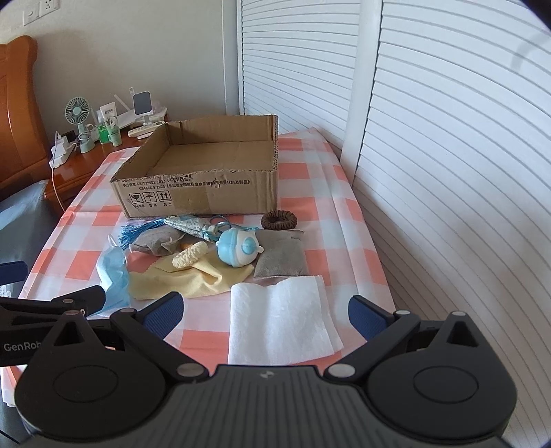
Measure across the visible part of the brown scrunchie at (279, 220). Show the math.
Actual span: about 5.0 cm
Opposite edges: (261, 220), (297, 220)
Apparent span = 297 - 261 = 36 px
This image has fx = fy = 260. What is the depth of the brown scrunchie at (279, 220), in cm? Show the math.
Depth = focal length * actual span / apparent span = 260 * 5.0 / 36 = 36.1 cm
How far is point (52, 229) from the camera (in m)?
0.615
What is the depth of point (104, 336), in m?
0.073
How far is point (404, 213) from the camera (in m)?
0.401
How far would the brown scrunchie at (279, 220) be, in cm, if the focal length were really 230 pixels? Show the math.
Depth = focal length * actual span / apparent span = 230 * 5.0 / 36 = 31.9 cm
